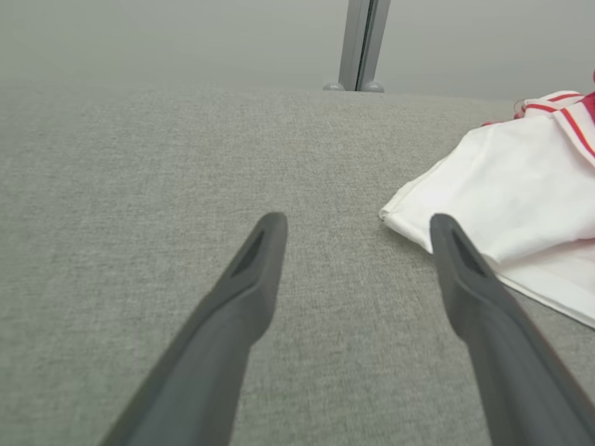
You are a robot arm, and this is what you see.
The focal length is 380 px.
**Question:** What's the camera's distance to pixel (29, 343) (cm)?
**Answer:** Roughly 14.4 cm.

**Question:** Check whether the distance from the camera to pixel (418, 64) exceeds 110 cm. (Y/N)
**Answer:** N

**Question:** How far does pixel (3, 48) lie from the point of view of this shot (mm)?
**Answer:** Approximately 575 mm.

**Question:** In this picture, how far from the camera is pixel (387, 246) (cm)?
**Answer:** 17.6 cm from the camera.

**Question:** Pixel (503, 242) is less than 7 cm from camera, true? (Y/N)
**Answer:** N

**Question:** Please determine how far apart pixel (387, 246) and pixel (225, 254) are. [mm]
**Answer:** About 72 mm.

